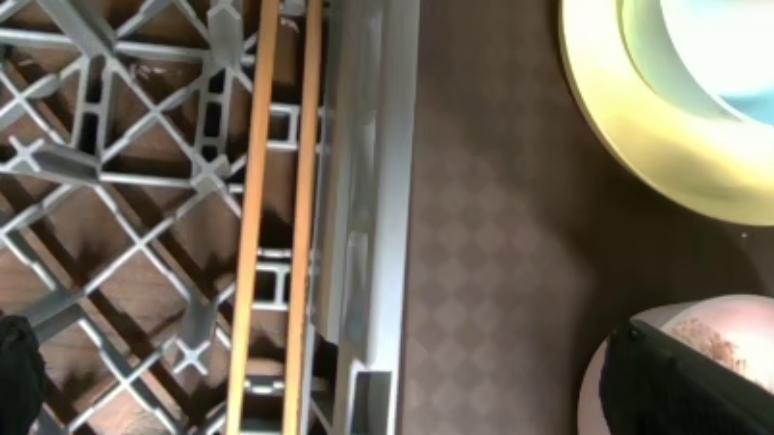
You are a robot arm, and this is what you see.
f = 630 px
Is the fingertip distance to the wooden chopsticks @ (307, 172) shorter than 3 inches?
a) No
b) Yes
a
